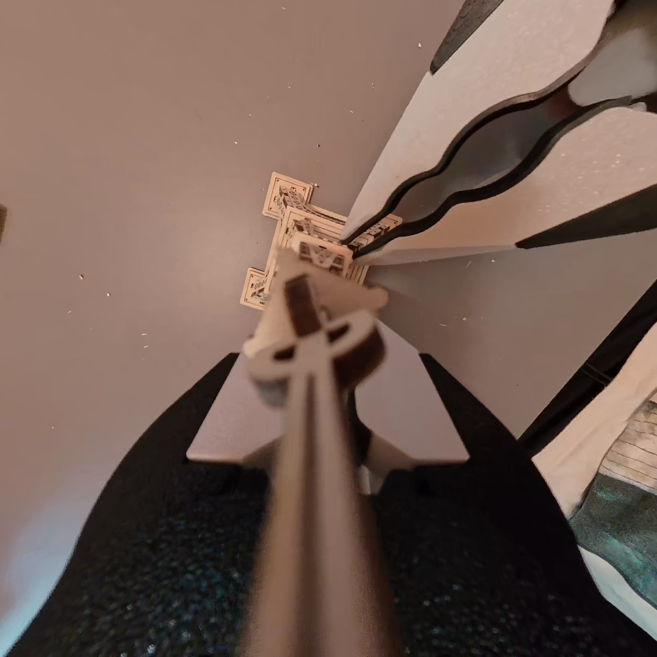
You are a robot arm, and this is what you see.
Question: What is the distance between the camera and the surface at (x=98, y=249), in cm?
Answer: The depth is 17.8 cm.

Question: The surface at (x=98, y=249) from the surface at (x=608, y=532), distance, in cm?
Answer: About 47.3 cm, straight-line.

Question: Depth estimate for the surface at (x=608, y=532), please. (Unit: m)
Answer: Roughly 0.254 m from the viewpoint.

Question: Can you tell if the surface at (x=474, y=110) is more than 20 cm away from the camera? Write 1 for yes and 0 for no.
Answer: 0

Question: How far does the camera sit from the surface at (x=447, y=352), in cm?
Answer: It's about 20.1 cm away.

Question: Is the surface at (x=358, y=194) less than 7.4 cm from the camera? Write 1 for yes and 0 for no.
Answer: 0

